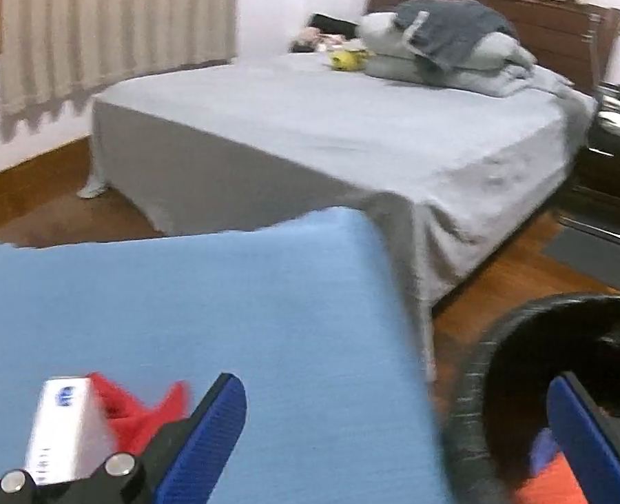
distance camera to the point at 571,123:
158 cm
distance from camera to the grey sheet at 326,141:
94 cm
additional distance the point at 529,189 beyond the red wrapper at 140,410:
104 cm
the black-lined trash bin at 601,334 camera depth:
34 cm
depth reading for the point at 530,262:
133 cm
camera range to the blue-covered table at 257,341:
34 cm
